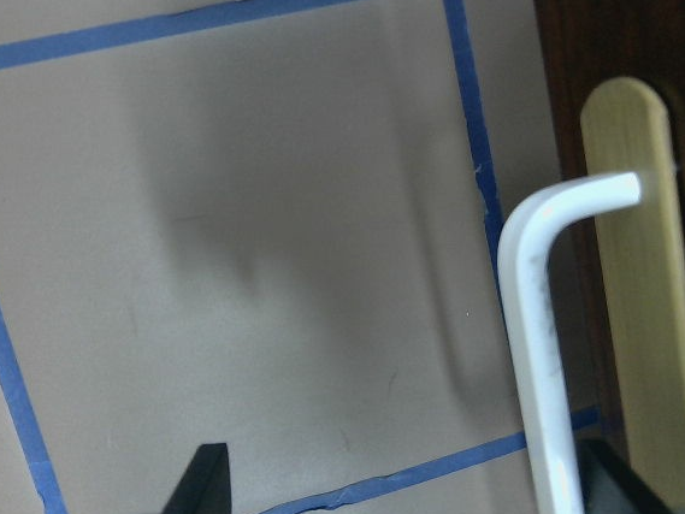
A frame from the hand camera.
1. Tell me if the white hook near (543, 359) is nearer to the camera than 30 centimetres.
Yep.
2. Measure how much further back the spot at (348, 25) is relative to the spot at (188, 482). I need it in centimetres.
13.5 centimetres.
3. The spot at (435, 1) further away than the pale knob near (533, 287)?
Yep.
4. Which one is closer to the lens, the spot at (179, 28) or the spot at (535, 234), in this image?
The spot at (535, 234).
